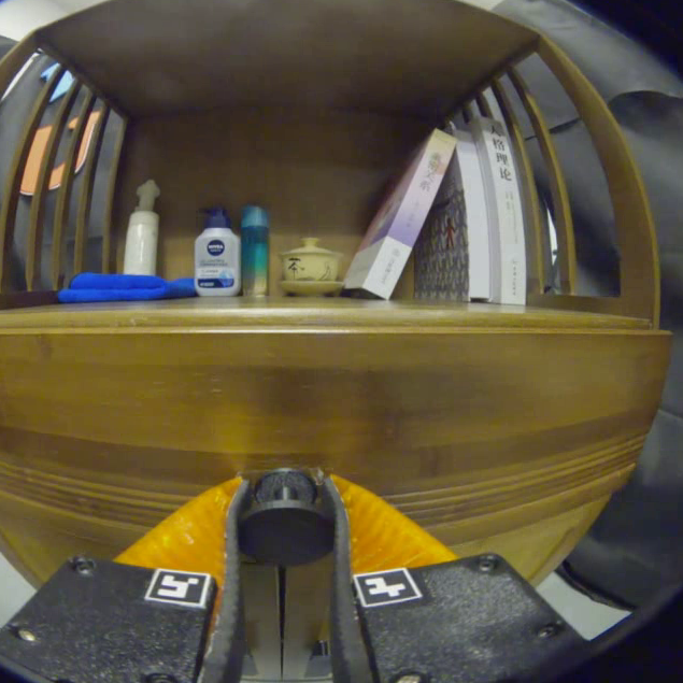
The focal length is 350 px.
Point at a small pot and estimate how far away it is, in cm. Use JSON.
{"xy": [308, 261], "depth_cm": 40.1}
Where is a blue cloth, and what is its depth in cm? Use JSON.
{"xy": [93, 286], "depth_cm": 33.4}
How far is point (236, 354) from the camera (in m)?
0.13
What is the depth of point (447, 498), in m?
0.15
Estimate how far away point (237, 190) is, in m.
0.46
